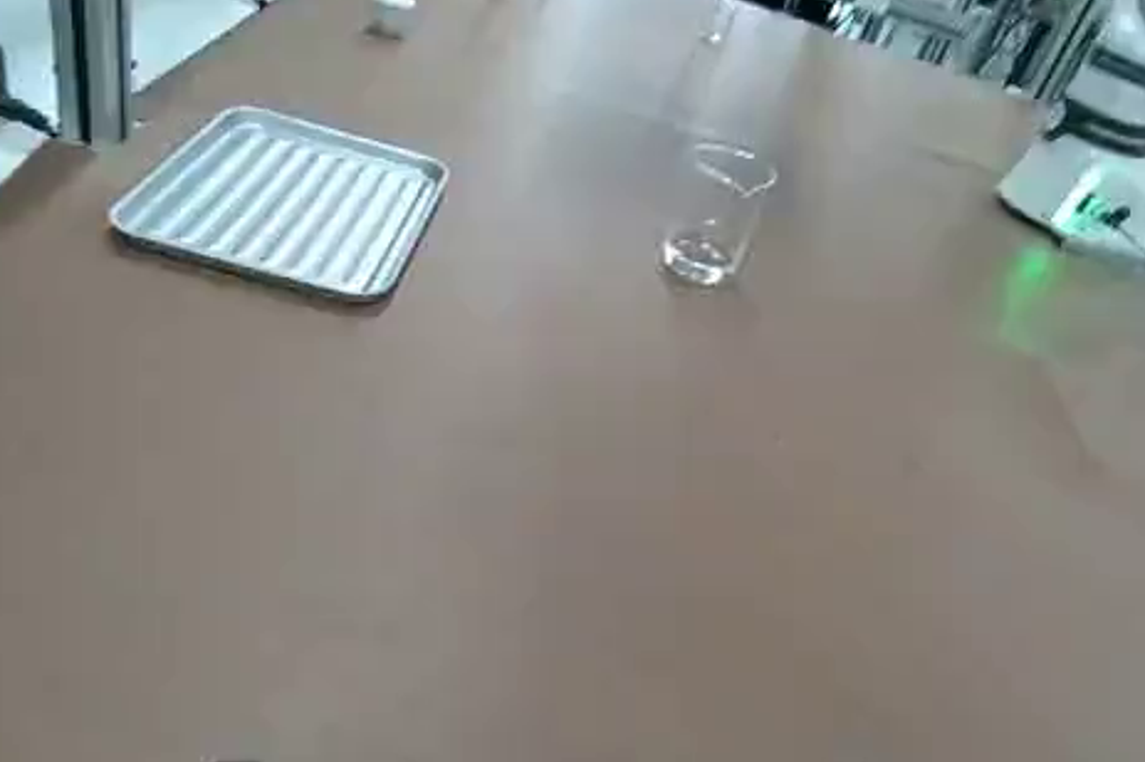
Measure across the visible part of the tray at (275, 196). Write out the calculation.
Real size ≈ 19.9 cm
Opposite edges: (159, 166), (416, 239)
Size in the image = √((416 - 159)² + (239 - 166)²) = 267 px
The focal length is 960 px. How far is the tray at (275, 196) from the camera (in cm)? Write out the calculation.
Distance = focal length · real size / size in the image = 960 · 19.9 / 267 = 71.6 cm
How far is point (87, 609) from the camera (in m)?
0.43
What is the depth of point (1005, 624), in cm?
60.1
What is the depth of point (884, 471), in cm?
69.7
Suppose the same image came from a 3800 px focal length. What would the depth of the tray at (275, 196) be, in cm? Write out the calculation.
Distance = focal length · real size / size in the image = 3800 · 19.9 / 267 = 283.2 cm
